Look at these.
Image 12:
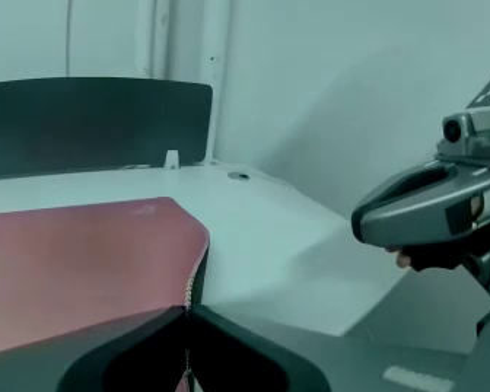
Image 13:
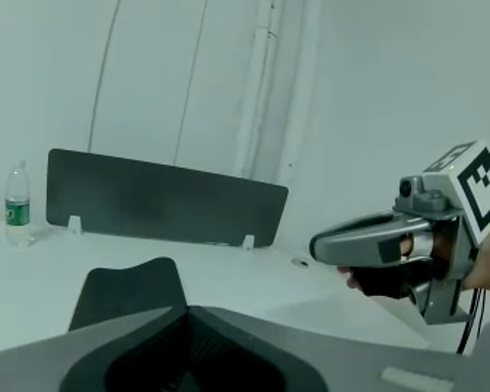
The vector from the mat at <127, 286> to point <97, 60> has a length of 69 centimetres.
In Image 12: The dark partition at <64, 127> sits 41 centimetres from the camera.
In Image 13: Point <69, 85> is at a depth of 51 centimetres.
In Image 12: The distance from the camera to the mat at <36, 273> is 18 centimetres.
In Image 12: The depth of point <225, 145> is 83 centimetres.
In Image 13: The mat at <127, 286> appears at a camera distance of 39 centimetres.
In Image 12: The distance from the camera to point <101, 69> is 50 centimetres.
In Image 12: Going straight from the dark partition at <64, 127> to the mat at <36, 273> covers 40 centimetres.
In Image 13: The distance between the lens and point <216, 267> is 62 centimetres.
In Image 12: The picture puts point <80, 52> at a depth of 44 centimetres.
